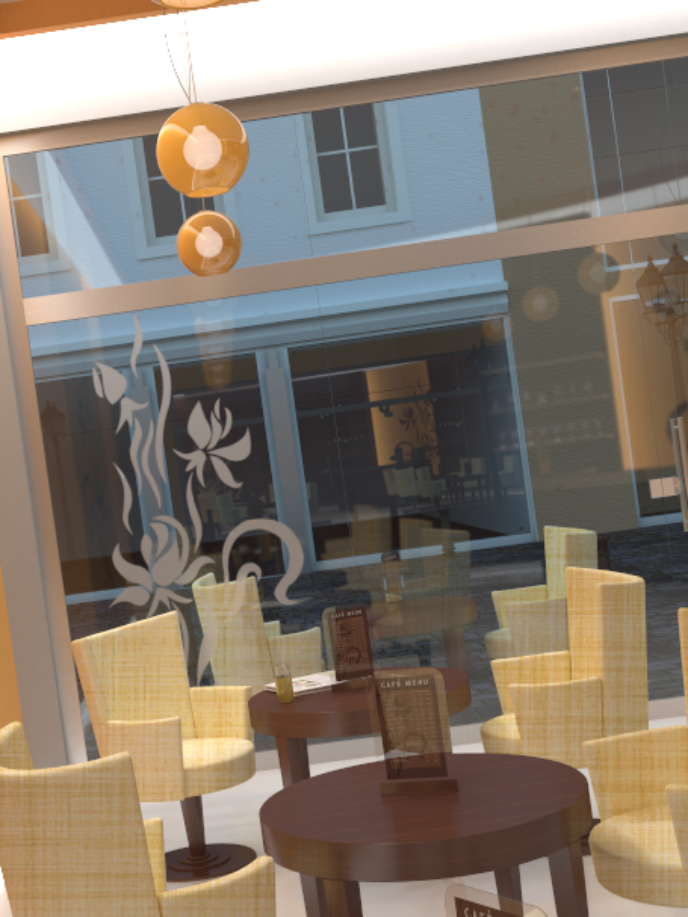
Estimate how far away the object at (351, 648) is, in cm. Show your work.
Edges: (344, 606), (353, 680)
Physical size ≈ 29.6 cm
Apparent size = √((353 − 344)² + (680 − 606)²) = 75 px
Focal length ≈ 1340 px
Depth = focal length × physical size ÷ apparent size = 1340 × 29.6 ÷ 75 = 528.9 cm
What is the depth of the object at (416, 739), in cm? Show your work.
Edges: (403, 669), (418, 794)
Physical size ≈ 33.9 cm
Apparent size = √((418 − 403)² + (794 − 669)²) = 126 px
Depth = focal length × physical size ÷ apparent size = 1340 × 33.9 ÷ 126 = 360.5 cm
